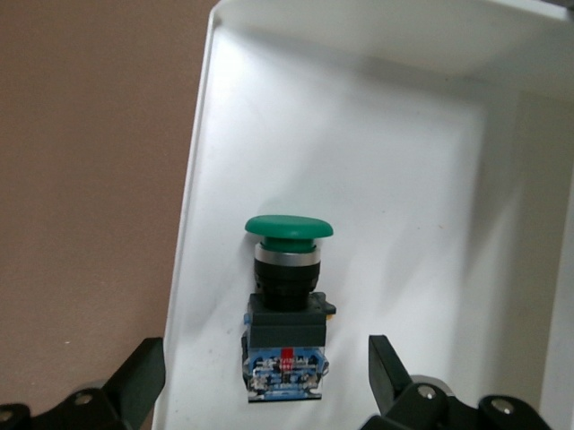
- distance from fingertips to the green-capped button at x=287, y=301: 3.0 centimeters
